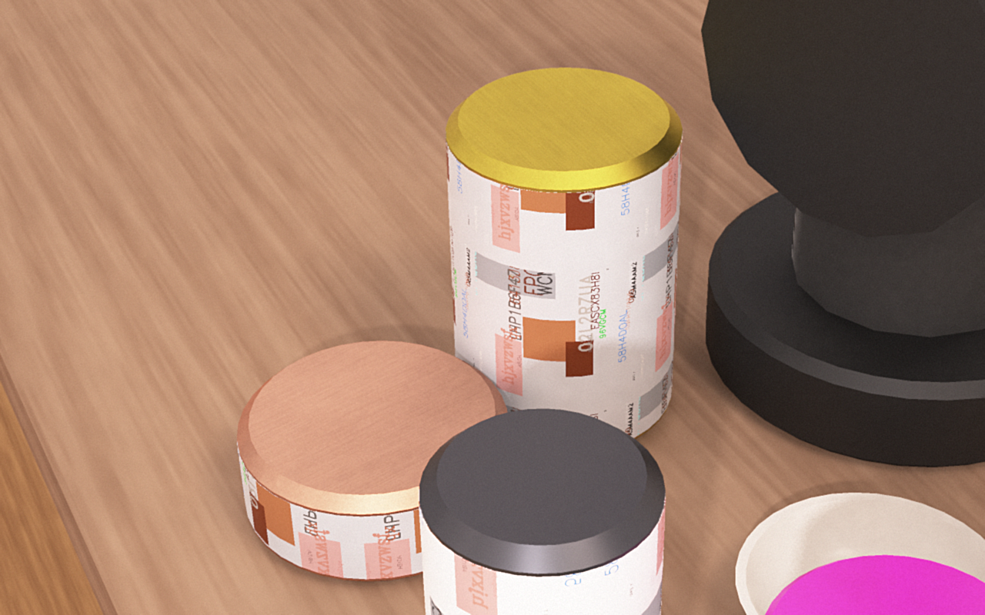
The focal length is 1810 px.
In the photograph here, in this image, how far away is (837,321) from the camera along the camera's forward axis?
59.7 centimetres

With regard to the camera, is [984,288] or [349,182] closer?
[984,288]

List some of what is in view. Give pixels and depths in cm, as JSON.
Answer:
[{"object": "can", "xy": [567, 242], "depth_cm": 54.5}]

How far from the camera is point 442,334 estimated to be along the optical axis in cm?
65.7

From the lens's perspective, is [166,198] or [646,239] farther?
[166,198]

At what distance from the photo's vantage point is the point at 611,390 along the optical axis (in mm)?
581

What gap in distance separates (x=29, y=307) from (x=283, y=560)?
17.7 centimetres

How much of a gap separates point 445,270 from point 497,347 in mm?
119

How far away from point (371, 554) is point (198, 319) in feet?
0.534

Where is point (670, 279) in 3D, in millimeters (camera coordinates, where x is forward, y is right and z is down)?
(579, 57, -9)

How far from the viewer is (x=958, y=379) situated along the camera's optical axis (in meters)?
0.570

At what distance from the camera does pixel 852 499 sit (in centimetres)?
54.8

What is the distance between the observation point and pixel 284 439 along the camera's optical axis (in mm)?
554

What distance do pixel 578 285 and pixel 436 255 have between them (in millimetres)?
154

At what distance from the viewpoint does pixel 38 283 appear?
69.0cm

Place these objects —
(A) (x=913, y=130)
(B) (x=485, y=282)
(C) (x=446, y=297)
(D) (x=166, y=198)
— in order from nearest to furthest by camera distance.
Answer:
(A) (x=913, y=130) → (B) (x=485, y=282) → (C) (x=446, y=297) → (D) (x=166, y=198)

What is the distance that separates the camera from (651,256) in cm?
56.1

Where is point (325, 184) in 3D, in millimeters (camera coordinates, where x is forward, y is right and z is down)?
(745, -69, -51)
